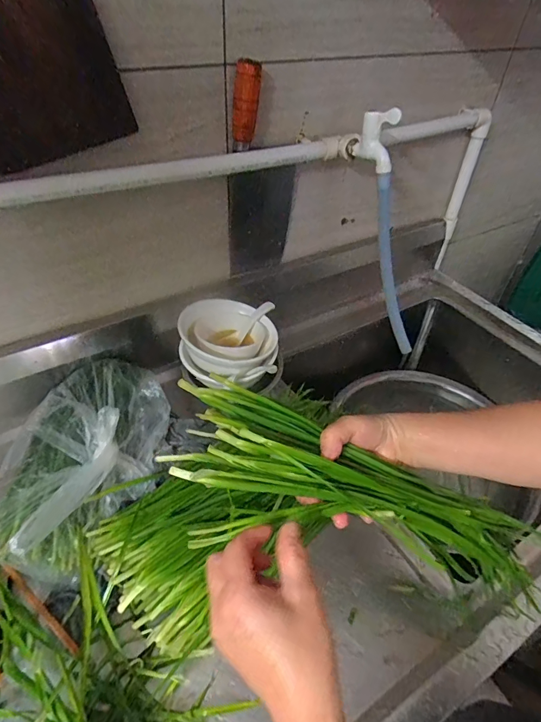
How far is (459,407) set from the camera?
104.5 cm

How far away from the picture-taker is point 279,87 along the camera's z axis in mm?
619

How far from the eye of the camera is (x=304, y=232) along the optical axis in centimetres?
81.7

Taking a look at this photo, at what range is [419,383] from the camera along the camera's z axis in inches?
41.91

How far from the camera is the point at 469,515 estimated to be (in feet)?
1.32

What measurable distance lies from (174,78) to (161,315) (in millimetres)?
374

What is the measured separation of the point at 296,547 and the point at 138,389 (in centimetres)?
41.1

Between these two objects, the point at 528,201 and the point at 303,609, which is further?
the point at 528,201

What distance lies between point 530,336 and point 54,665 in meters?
0.99

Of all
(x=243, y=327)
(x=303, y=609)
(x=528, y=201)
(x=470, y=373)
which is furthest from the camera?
(x=528, y=201)

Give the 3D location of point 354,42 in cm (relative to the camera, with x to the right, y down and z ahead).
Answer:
(13.4, -50.6, 66.2)

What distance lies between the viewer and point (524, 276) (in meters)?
1.45

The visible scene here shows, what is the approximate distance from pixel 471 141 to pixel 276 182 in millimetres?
535

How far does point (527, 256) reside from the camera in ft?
4.72

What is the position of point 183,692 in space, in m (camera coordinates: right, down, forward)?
(-0.090, 0.342, 0.431)

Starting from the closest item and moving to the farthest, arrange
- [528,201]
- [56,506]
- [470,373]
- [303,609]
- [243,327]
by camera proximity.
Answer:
[303,609], [56,506], [243,327], [470,373], [528,201]

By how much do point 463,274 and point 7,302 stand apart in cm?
131.7

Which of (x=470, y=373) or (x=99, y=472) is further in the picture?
(x=470, y=373)

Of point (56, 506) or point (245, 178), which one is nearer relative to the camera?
point (56, 506)

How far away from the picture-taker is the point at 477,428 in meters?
0.40

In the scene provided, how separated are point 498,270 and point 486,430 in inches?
50.24

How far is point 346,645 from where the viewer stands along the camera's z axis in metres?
0.47

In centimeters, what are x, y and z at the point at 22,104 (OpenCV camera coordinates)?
(-27.3, -28.2, 45.8)
